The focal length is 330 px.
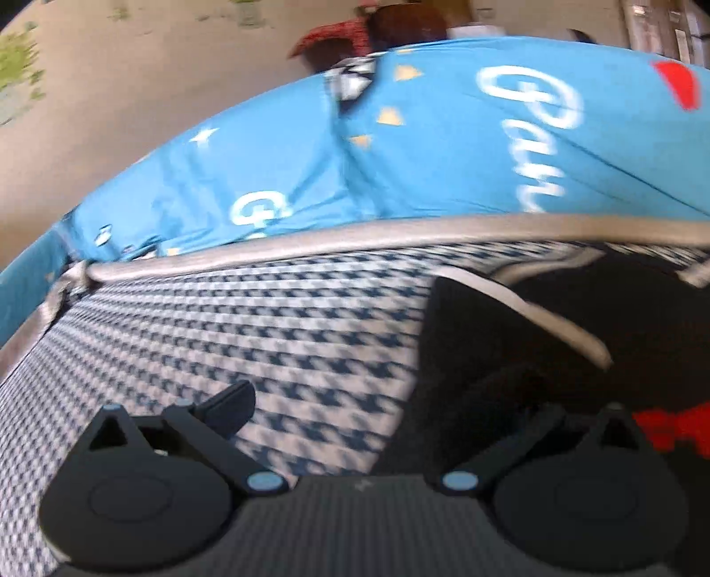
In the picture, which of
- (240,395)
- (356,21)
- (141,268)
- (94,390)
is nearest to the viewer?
(240,395)

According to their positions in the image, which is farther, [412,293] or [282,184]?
[282,184]

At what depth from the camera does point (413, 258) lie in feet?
0.87

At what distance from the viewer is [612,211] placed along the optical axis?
8.56 inches

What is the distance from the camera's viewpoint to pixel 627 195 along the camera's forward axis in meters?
0.21

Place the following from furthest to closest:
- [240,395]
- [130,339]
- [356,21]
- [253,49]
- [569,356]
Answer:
[253,49], [356,21], [130,339], [569,356], [240,395]

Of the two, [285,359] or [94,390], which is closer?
[285,359]

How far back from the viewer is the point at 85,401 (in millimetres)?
251

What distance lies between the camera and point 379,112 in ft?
0.84

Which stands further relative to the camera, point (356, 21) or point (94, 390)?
point (356, 21)

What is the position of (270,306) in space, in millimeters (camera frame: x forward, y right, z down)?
(269, -76, 0)

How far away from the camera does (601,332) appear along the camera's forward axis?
0.491 ft

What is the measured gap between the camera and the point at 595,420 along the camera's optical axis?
7.5cm

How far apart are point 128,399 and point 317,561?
28.5cm

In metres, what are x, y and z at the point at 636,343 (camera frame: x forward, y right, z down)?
(0.136, 0.151, 0.020)

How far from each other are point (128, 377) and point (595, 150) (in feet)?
1.54

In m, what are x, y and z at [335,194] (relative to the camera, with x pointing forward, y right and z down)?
(0.303, -0.026, -0.106)

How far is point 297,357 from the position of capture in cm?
21.6

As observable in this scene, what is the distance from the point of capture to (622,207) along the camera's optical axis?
0.697ft

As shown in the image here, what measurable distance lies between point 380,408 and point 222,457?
0.371ft

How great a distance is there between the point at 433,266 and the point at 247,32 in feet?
5.57

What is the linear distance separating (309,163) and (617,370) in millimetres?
302

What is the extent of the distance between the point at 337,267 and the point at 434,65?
202 mm
